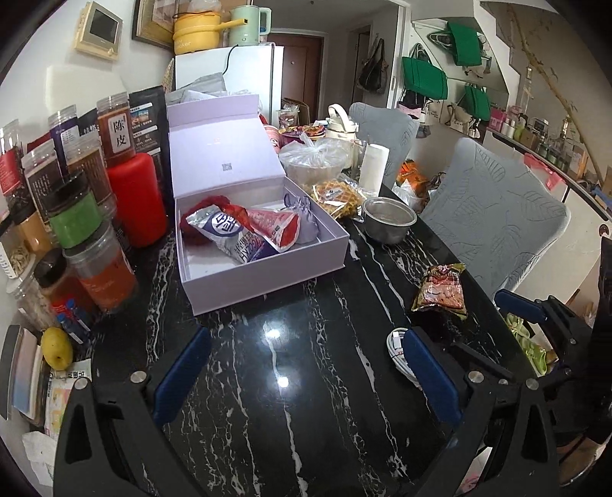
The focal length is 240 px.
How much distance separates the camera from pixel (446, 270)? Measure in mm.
290 mm
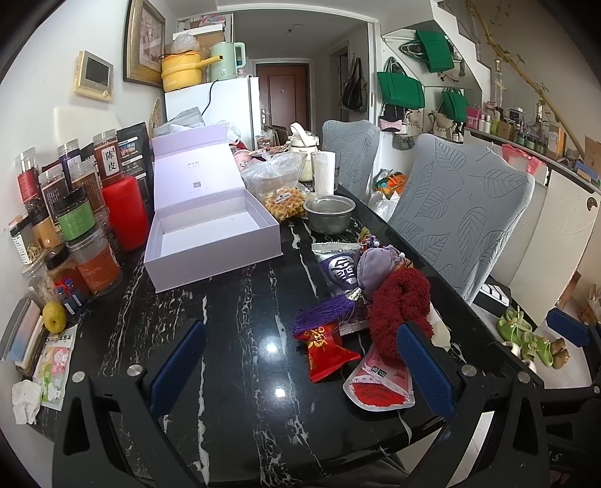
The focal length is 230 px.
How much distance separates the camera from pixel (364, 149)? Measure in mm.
724 mm
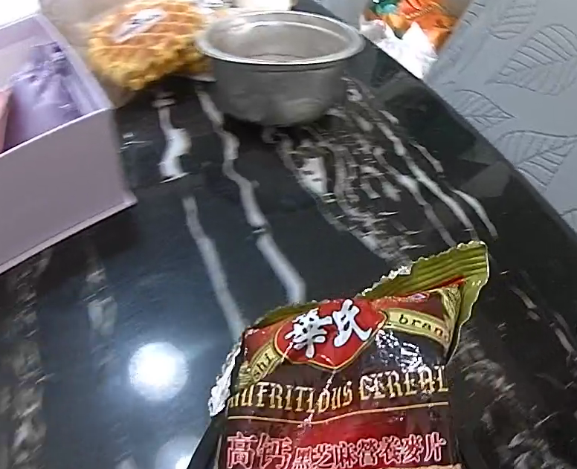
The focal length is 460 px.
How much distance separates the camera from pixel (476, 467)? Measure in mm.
80 mm
